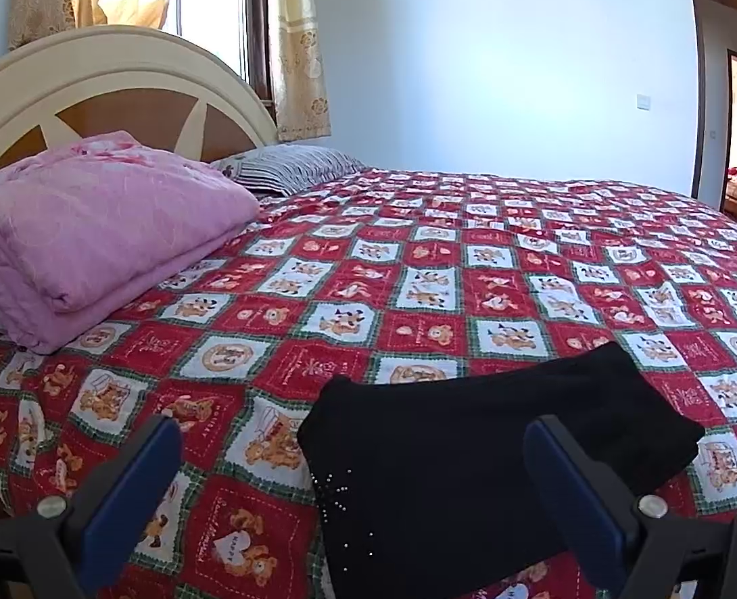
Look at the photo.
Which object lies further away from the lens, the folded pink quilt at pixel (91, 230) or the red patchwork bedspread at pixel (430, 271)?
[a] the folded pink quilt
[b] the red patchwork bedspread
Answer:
b
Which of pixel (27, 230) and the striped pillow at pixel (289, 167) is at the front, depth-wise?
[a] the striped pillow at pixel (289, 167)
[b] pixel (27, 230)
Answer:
b
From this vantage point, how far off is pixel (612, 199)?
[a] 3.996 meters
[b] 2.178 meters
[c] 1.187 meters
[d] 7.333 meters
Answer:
c
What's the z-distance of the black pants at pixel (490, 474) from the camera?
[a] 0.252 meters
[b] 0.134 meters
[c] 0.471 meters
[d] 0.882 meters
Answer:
a
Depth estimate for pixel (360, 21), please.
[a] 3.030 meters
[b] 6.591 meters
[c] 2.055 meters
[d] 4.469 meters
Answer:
c
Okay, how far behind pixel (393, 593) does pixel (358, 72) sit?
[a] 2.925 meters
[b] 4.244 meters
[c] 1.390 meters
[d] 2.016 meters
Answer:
d
